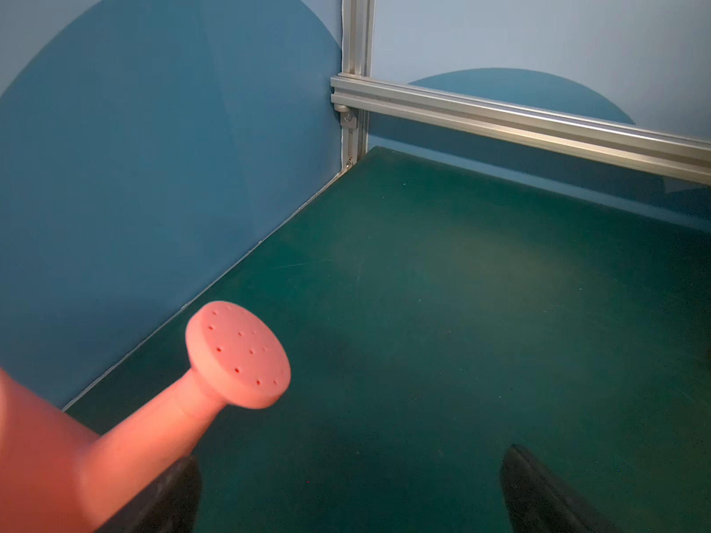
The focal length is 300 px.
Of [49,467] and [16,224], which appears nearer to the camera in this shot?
[49,467]

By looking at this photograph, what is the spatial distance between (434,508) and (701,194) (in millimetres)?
429

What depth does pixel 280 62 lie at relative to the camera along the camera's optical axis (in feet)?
1.09

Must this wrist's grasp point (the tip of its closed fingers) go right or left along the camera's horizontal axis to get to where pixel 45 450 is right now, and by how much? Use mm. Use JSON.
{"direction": "left", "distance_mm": 97}

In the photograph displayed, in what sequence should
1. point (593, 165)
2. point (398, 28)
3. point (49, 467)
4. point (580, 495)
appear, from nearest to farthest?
point (49, 467)
point (580, 495)
point (593, 165)
point (398, 28)

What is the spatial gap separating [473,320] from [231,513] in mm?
220

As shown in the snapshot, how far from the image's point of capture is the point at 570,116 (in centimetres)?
35.5

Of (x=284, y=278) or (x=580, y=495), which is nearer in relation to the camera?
(x=580, y=495)

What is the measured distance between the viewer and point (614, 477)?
0.18 metres

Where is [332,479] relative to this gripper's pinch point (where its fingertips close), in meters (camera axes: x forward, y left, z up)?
(0.083, 0.010, -0.062)

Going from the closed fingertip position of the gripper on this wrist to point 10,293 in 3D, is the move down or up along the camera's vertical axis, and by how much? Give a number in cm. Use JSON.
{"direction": "up", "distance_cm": 4.3}

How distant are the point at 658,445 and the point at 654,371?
0.06 meters

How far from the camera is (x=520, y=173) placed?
42.3cm

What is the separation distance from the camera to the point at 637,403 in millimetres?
218

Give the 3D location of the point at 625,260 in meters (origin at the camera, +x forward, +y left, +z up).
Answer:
(0.327, -0.284, 0.004)

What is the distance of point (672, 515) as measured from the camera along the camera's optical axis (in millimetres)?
171

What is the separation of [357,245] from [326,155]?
0.19 meters

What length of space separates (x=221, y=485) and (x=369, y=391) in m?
0.11

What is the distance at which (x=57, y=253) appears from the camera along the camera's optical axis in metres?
0.20

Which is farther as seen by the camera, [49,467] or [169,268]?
[169,268]

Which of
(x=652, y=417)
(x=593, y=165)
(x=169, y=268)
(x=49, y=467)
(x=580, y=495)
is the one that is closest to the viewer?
(x=49, y=467)

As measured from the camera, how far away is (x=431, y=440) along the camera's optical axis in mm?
192

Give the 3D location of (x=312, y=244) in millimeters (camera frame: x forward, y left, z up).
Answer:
(322, 47, 20)

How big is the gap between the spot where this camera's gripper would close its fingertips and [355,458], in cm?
10.7

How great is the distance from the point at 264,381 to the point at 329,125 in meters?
0.41

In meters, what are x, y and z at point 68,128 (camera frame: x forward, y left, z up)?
(0.190, 0.181, 0.081)

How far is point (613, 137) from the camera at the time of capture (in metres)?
0.33
